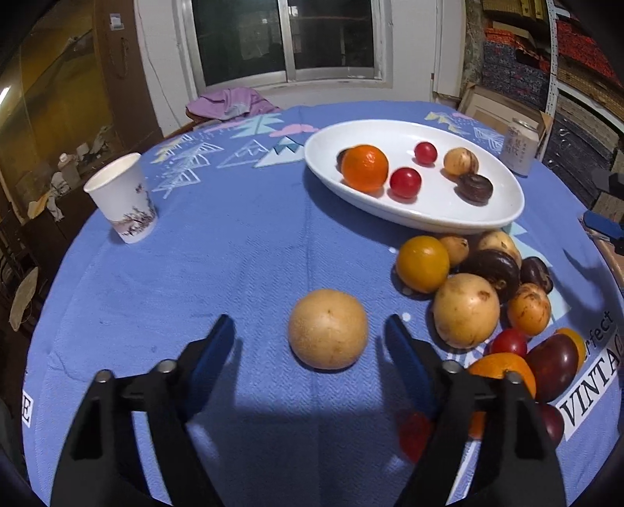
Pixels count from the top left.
[request] Which side edge of the image is the paper cup not close to, left or right?
A: left
B: right
[reply] B
[request] Of the paper cup or the pale round fruit at (329, 328), which would a left-moving sweep hit last?
A: the pale round fruit
B: the paper cup
[reply] B
[request] Would a small pan to the right move the white plate at (426, 217) closer to the edge of the picture?
A: yes
B: no
[reply] B
[request] Does the part of the white plate at (426, 217) fall inside the right half of the frame?
A: no
B: yes
[reply] B
[request] If a function returns true when its first argument is nearer the camera, does `check(the paper cup, the pale round fruit at (329, 328))` return true?
A: no
B: yes
[reply] A
[request] If a portrait-mode effect kept the foreground crisp and blurred the background, which of the pale round fruit at (329, 328) or the paper cup would end up blurrier?
A: the pale round fruit
B: the paper cup
[reply] B
